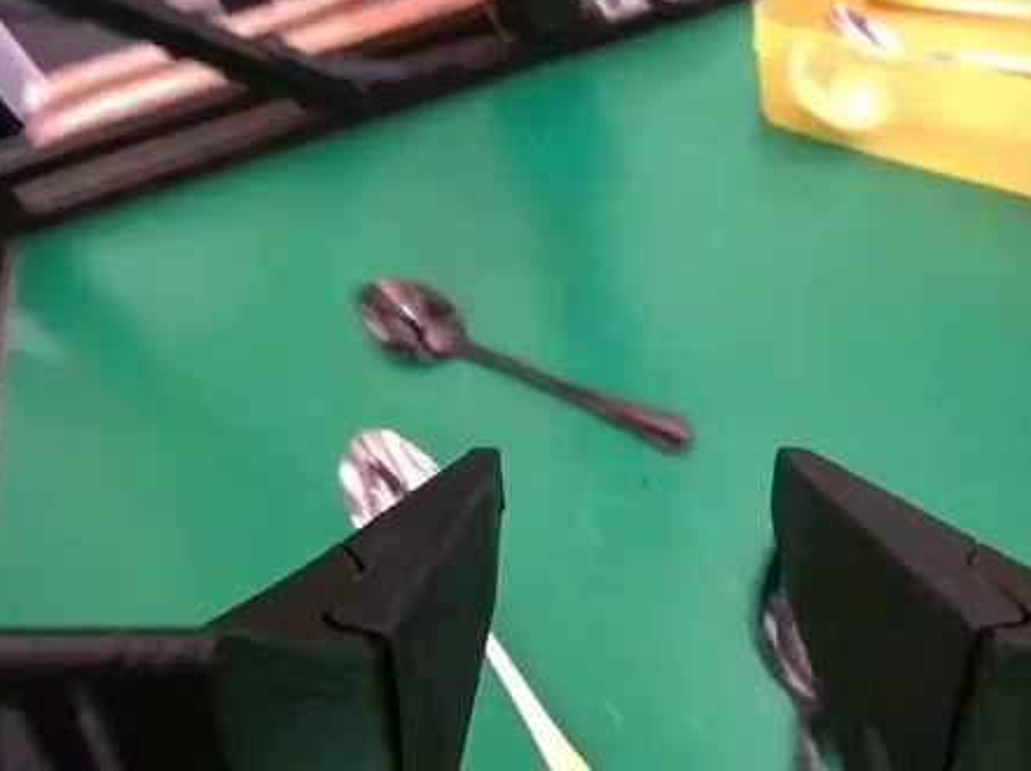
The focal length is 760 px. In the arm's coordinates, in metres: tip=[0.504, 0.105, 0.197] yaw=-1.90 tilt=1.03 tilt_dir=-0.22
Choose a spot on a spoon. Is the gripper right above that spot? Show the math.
Spoon: pixel (412, 318)
Spot straight below the gripper: (690, 754)
Error right in the image ≈ -0.108 m
Error up in the image ≈ 0.182 m
Image right, in the arm's axes = (cos(yaw), sin(yaw)) = (cos(-1.90), sin(-1.90)) = (-0.323, -0.946)
Image up, in the arm's axes = (-sin(yaw), cos(yaw)) = (0.946, -0.323)
Move = error right * image right + error up * image up = -0.108 * (-0.323, -0.946) + 0.182 * (0.946, -0.323) = (0.207, 0.043) m
Target = tip + move = (0.504, 0.105) + (0.207, 0.043) = (0.711, 0.148) m
Length of the move = sqrt(0.207^2 + 0.043^2) = 0.211 m
Lined up (within 0.02 m)? 0.211 >= 0.02, so no
